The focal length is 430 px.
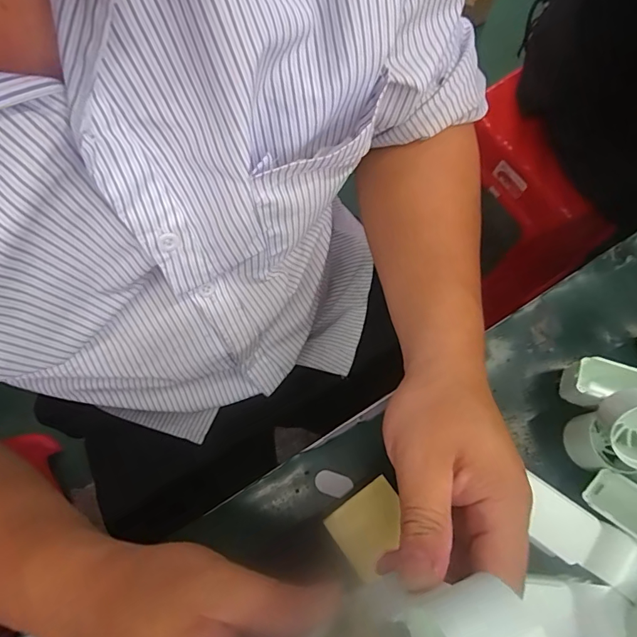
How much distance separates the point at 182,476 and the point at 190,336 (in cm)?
33.8

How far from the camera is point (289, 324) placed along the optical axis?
14.22 inches

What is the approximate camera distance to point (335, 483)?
28.4cm

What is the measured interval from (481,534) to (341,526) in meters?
0.112

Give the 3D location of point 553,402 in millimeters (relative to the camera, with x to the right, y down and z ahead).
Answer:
(168, 61, 307)

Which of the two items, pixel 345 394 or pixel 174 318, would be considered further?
pixel 345 394

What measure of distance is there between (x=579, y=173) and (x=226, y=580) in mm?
688

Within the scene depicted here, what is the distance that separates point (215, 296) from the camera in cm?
30.2

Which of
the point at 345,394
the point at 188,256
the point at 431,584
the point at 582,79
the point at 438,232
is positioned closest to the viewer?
the point at 431,584

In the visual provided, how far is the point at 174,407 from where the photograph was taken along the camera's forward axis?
349mm

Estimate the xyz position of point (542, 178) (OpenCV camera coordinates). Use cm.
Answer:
(34.6, -21.5, 68.2)

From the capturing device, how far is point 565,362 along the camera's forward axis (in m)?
0.312

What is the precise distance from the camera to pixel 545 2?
2.127 feet

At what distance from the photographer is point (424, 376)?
0.732 ft

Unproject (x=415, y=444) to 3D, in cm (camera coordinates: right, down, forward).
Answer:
(4.6, 6.0, 20.2)

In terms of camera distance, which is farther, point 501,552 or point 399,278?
point 399,278

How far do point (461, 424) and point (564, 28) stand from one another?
2.136ft

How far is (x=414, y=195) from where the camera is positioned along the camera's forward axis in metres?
0.299

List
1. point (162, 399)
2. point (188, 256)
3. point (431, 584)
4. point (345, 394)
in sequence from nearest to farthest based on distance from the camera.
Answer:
point (431, 584) < point (188, 256) < point (162, 399) < point (345, 394)

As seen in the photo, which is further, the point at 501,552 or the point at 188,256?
the point at 188,256

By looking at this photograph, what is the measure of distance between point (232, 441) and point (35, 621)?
403mm

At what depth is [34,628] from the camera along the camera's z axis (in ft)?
0.682

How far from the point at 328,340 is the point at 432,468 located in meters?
0.267
